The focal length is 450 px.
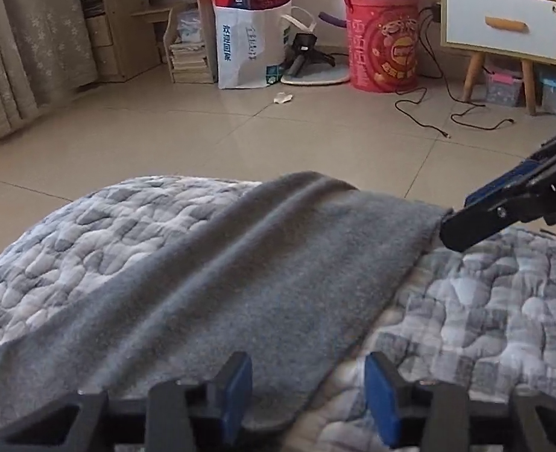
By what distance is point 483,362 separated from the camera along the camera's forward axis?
16.3 centimetres

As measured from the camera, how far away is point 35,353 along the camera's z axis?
0.192 metres

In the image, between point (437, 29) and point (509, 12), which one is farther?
point (437, 29)

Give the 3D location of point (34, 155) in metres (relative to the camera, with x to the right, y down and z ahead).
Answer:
(-0.915, -0.273, 1.510)

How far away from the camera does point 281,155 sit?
1.221m

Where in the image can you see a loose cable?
(450, 120)

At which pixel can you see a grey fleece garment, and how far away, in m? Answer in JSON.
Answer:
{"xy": [251, 276], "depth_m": 0.223}

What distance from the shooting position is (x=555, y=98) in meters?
1.226

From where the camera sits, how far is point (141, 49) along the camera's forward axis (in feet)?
6.951

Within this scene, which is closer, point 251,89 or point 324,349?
point 324,349

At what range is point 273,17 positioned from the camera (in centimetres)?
153.4

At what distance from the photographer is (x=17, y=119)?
5.671 ft

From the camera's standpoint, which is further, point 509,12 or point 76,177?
point 76,177

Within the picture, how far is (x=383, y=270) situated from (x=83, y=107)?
1990 mm

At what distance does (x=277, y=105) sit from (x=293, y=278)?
1.361 meters

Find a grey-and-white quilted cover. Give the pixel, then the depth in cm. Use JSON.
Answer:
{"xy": [552, 343], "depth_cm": 16.3}

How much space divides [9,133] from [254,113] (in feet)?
3.726

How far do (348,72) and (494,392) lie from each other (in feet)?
5.434

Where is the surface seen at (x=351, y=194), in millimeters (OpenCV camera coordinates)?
(45, -20, 275)

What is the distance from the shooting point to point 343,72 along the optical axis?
5.462 ft
